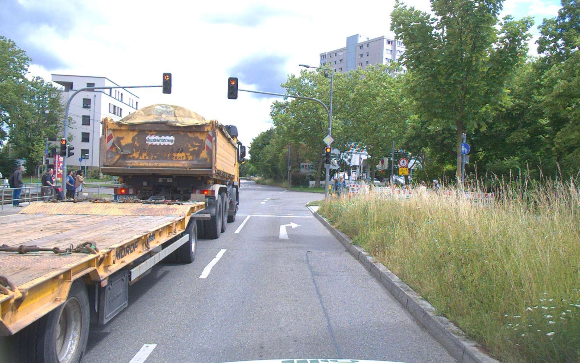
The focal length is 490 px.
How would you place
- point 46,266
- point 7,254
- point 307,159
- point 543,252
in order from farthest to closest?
1. point 307,159
2. point 543,252
3. point 7,254
4. point 46,266

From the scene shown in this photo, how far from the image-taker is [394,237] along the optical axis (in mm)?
8917

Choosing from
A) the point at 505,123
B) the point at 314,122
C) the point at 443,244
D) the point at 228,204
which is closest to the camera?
the point at 443,244

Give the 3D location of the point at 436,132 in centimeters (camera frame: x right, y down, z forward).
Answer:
(857, -264, 2950)

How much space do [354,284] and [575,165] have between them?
23955 millimetres

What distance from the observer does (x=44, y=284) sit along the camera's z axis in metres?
2.99

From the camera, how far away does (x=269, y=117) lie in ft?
202

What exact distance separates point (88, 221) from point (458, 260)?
477cm

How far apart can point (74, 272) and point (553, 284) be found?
4006mm

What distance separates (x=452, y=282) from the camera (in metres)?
5.71

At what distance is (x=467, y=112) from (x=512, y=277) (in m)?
7.58

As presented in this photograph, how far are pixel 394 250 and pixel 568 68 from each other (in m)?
15.5

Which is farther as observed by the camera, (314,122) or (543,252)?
(314,122)

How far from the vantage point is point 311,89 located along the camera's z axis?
2373 inches

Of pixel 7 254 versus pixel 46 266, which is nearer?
pixel 46 266

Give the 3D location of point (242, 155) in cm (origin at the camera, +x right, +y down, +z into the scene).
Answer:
(-192, -79, 1790)

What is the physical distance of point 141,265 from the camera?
5125 millimetres

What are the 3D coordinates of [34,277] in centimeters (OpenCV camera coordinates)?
(-151, 55, 284)

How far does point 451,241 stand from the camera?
21.3 ft

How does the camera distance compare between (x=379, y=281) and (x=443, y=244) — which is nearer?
(x=443, y=244)

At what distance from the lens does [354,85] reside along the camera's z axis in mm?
60423

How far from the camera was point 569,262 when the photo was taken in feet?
14.6

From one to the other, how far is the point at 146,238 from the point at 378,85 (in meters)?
61.5
